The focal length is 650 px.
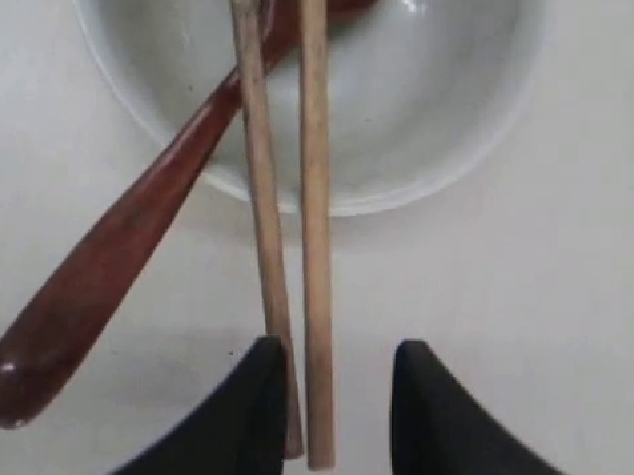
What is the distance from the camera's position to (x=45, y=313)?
130mm

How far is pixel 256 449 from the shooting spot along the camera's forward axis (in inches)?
3.27

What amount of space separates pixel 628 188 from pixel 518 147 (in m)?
0.047

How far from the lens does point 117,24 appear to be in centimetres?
16.8

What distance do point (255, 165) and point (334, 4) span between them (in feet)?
0.211

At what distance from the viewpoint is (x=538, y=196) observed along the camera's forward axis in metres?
0.241

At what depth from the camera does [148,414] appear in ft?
0.707

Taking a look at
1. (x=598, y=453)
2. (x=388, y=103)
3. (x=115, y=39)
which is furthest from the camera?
(x=598, y=453)

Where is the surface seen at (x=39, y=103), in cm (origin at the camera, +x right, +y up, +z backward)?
(-8.6, 4.2, -20.4)

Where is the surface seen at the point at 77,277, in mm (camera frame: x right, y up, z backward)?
(-48, -8, -134)

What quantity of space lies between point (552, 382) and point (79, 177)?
18.2 cm

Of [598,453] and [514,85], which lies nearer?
[514,85]

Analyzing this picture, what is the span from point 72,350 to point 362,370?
0.120 metres

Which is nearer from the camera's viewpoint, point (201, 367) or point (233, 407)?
point (233, 407)

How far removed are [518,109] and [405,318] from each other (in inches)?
3.41

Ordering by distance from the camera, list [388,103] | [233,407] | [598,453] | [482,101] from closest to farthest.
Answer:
1. [233,407]
2. [482,101]
3. [388,103]
4. [598,453]

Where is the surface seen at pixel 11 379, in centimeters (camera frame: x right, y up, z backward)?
(-5.8, -2.7, -12.6)

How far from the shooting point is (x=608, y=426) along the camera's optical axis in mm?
252

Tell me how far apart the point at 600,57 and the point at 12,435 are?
24.0 centimetres

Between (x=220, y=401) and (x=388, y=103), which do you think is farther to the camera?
(x=388, y=103)

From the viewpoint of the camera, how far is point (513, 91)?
0.593 feet

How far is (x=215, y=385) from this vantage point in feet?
0.720

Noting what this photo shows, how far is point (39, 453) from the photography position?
209mm
